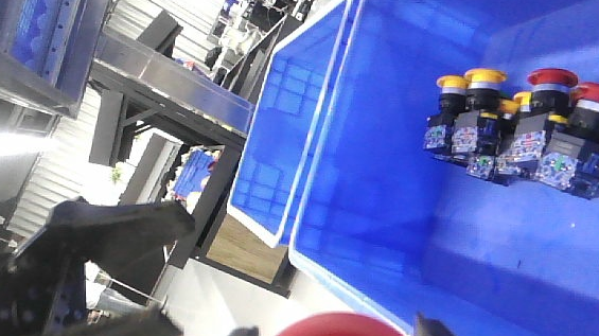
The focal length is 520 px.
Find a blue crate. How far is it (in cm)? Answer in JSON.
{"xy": [299, 86], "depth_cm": 100.3}
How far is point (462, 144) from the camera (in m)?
0.493
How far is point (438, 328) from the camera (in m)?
0.108
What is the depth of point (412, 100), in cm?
58.4
